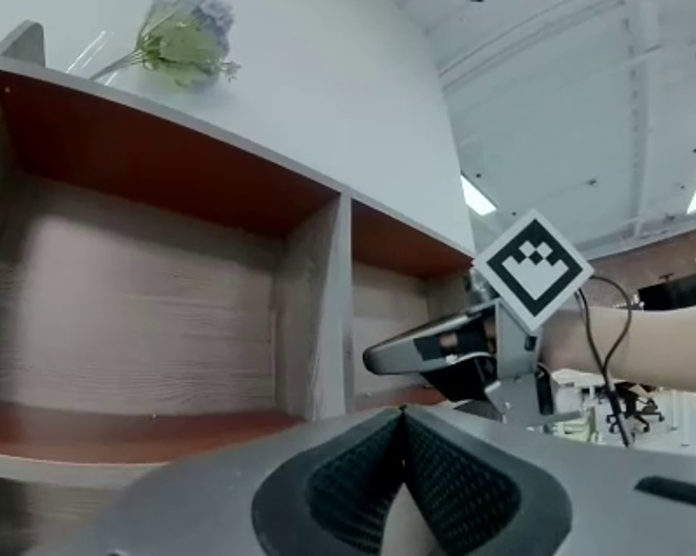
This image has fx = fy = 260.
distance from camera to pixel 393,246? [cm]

35.9 centimetres

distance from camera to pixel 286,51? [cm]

44.9 centimetres

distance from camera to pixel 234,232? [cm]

29.9 centimetres

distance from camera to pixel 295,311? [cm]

26.9 centimetres

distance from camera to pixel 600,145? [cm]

170.0 centimetres

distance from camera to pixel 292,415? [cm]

24.6 centimetres

